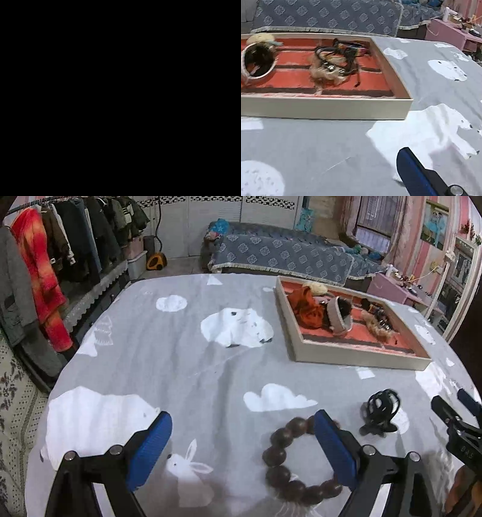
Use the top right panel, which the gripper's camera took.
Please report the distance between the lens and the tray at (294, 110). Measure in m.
Around 0.221 metres.
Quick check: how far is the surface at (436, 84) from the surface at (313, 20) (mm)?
Estimated: 1338 millimetres.
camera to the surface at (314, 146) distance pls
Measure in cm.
Its depth is about 20.2 centimetres.
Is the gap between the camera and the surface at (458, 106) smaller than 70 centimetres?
yes
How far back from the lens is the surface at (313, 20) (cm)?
Roughly 143.6 centimetres from the viewpoint.
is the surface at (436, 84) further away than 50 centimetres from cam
no
